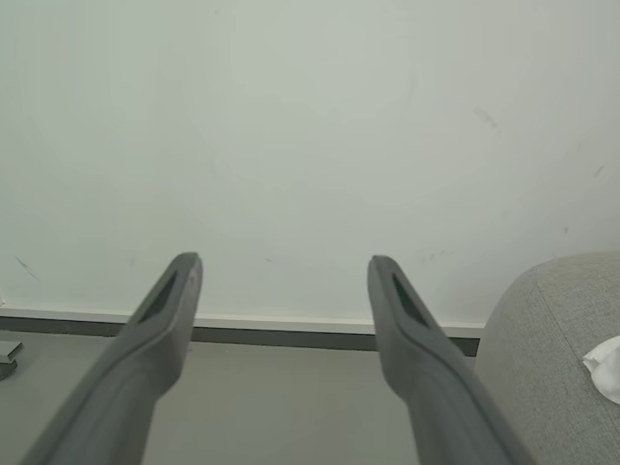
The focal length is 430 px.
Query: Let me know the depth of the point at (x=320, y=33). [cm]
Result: 59.6 cm.
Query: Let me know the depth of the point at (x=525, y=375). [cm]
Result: 37.3 cm.
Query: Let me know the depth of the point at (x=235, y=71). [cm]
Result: 63.7 cm.
